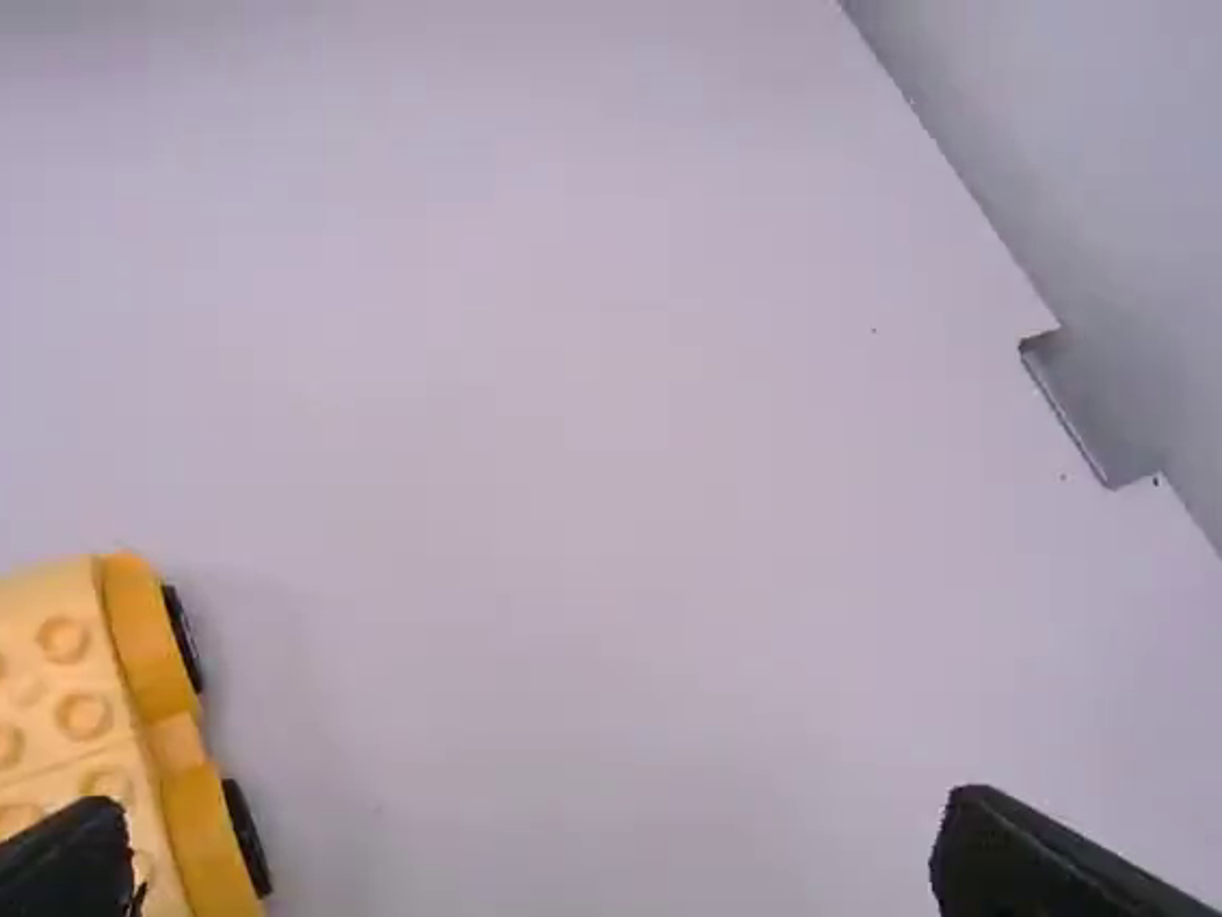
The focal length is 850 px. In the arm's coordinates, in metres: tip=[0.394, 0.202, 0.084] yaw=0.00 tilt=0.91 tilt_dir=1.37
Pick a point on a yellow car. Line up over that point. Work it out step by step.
Yellow car: pixel (37, 690)
Spot straight below the gripper: (418, 883)
Gap right in the picture ≈ -0.079 m
Gap up in the picture ≈ 0.032 m
Picture right, in the arm's axes = (cos(yaw), sin(yaw)) = (cos(0.00), sin(0.00)) = (1.000, 0.000)
Picture up, in the arm's axes = (-sin(yaw), cos(yaw)) = (0.000, 1.000)
Move = gap right × picture right + gap up × picture up = -0.079 × (1.000, 0.000) + 0.032 × (0.000, 1.000) = (-0.079, 0.032) m
Goal = tip + move = (0.394, 0.202) + (-0.079, 0.032) = (0.315, 0.234) m
Distance to move = √((-0.079)² + 0.032²) = 0.085 m
Already lined up (within 0.02 m)? 0.085 ≥ 0.02, so no
